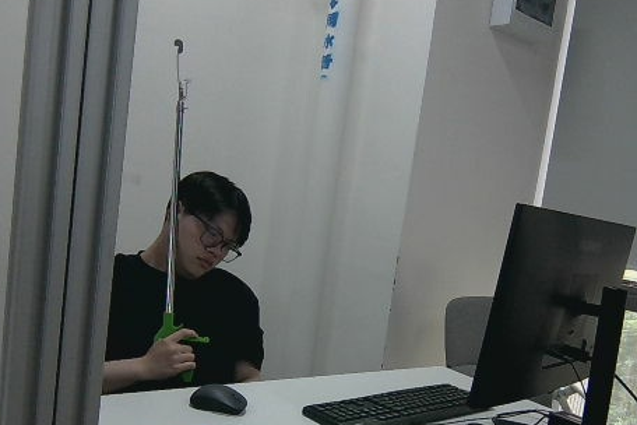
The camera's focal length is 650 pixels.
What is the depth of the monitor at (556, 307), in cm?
112.0
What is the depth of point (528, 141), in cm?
273.8
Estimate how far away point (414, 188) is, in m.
2.354
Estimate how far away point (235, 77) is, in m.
2.569
